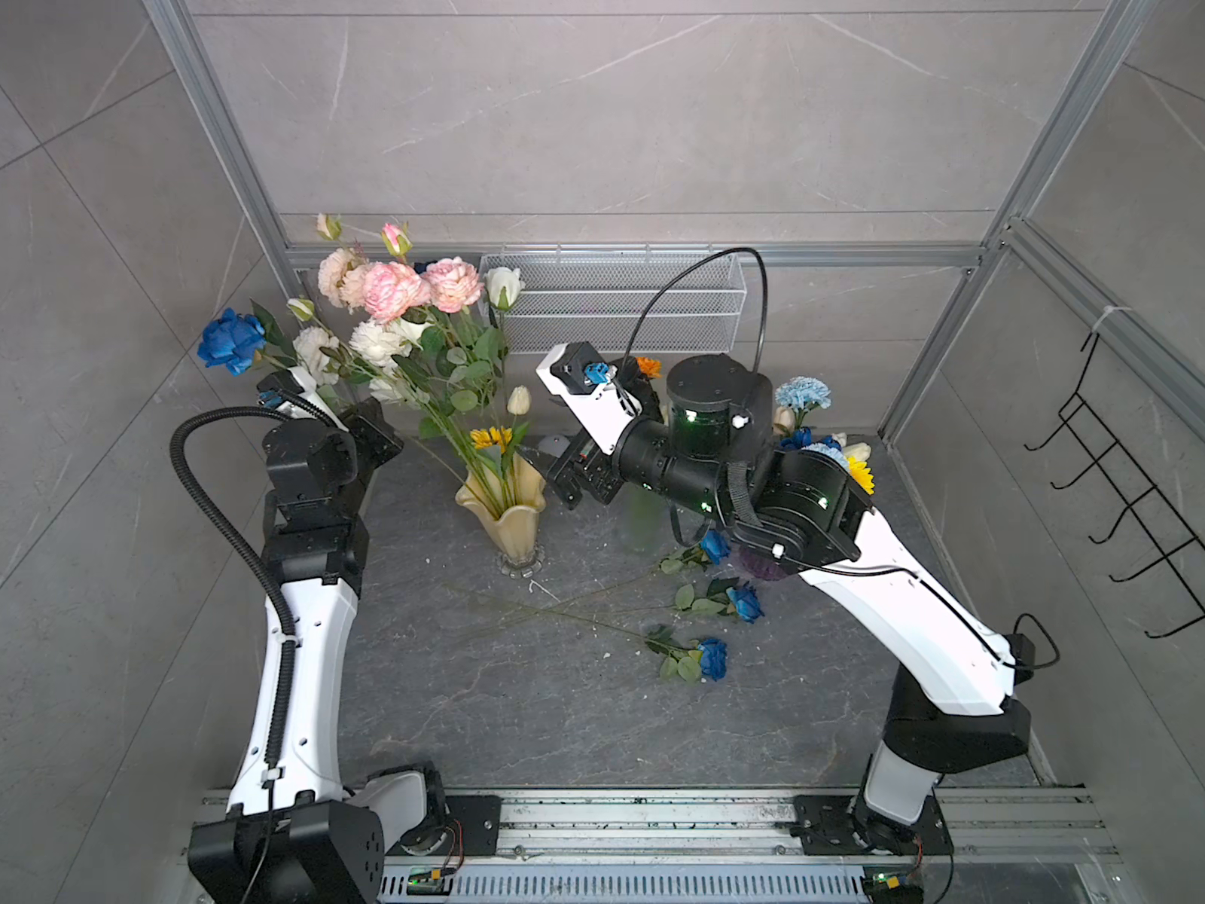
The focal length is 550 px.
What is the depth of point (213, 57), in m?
0.74
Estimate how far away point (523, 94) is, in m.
0.76
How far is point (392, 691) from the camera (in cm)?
87.5
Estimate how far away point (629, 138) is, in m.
0.81
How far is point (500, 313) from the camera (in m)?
0.82
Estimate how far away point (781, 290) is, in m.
1.01
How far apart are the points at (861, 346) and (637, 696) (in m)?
0.81
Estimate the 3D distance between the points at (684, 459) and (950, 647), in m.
0.24
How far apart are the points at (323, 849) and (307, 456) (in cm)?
30.6
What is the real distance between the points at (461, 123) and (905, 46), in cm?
61.6
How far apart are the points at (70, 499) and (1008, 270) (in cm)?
134.8
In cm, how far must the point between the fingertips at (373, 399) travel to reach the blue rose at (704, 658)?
61.5
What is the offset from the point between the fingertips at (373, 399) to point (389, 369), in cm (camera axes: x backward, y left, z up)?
-5.3, 0.0, 4.9
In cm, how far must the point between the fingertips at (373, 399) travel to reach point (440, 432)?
12.1
